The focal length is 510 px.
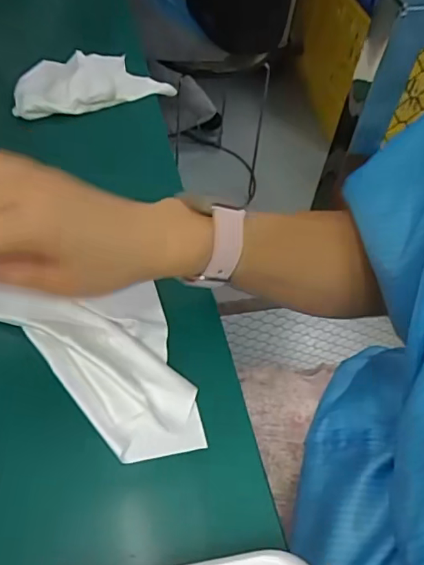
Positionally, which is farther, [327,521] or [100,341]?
[327,521]

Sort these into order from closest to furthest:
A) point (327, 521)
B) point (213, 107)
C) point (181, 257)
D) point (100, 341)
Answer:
point (181, 257), point (100, 341), point (327, 521), point (213, 107)

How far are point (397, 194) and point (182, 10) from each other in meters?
0.85

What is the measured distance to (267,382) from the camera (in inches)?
20.11

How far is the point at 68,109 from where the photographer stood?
0.49m

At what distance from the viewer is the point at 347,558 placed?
350 millimetres

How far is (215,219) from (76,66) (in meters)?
0.30

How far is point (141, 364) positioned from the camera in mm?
333

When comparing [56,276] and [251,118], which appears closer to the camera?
[56,276]

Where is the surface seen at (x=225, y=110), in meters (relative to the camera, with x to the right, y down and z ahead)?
(0.041, -0.518, 1.582)

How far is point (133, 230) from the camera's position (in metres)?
0.29

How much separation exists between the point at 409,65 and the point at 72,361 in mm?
284

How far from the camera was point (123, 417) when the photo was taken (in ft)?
1.02

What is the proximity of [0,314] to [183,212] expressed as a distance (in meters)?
0.14

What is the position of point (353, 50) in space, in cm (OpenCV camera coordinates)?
(46.0, -75.4, 171.3)

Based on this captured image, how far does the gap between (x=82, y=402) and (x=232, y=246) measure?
135 mm

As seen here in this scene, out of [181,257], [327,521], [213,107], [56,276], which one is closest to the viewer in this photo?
[56,276]

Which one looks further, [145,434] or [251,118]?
[251,118]

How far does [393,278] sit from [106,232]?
0.17 metres

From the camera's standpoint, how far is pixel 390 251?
1.040ft

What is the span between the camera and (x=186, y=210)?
1.026 ft

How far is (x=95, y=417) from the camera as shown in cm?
31.2

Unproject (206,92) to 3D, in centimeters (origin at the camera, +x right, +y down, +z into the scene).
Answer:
(-1.5, -54.8, 151.3)
